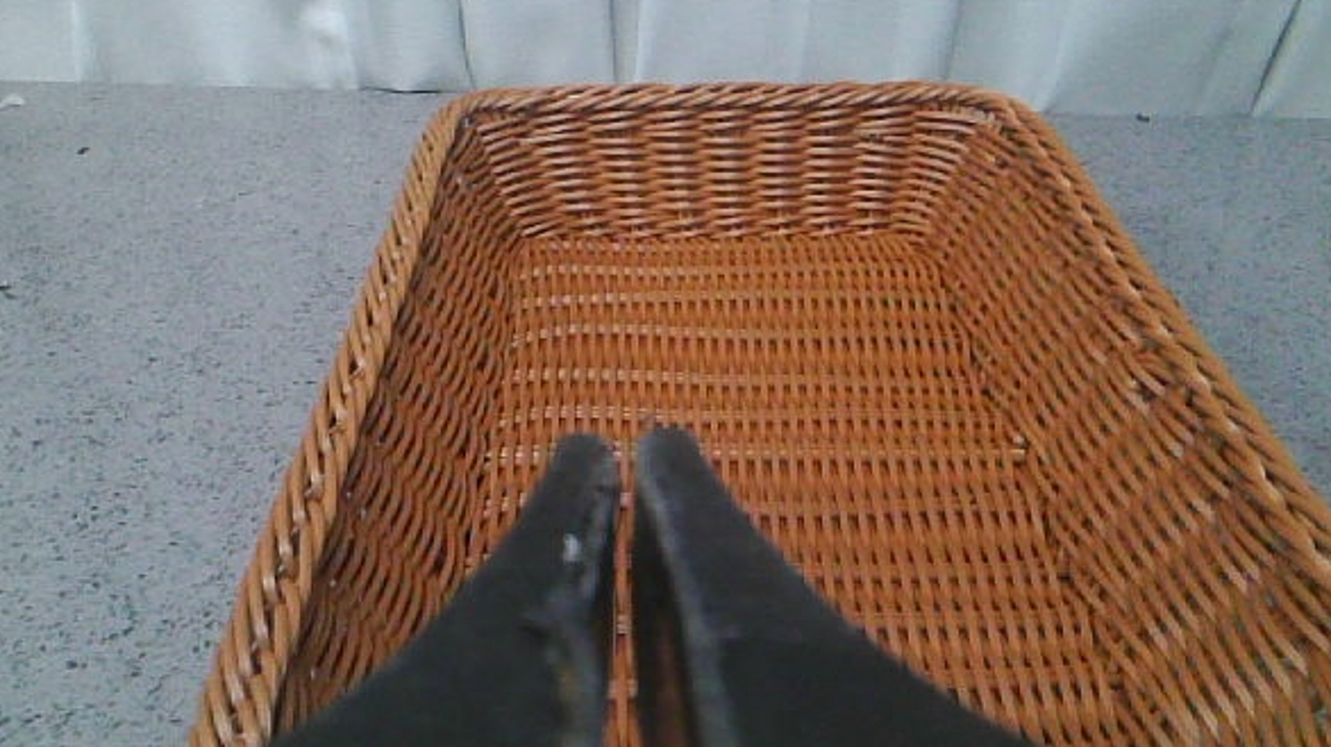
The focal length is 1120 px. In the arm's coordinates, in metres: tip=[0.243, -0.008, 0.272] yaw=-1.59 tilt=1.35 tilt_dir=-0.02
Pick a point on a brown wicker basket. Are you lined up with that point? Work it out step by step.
Brown wicker basket: at (380, 362)
Where the gripper would land if lowered straight down: below the image
Error right in the image ≈ -0.060 m
Error up in the image ≈ 0.163 m
Image right, in the arm's axes = (cos(yaw), sin(yaw)) = (cos(-1.59), sin(-1.59)) = (-0.019, -1.000)
Image up, in the arm's axes = (-sin(yaw), cos(yaw)) = (1.000, -0.019)
Move = error right · image right + error up · image up = -0.060 · (-0.019, -1.000) + 0.163 · (1.000, -0.019) = (0.164, 0.057) m
Target = tip + move = (0.243, -0.008) + (0.164, 0.057) = (0.407, 0.049) m
Length of the move = √(0.164² + 0.057²) = 0.174 m
Lined up (within 0.02 m)? 0.174 ≥ 0.02, so no
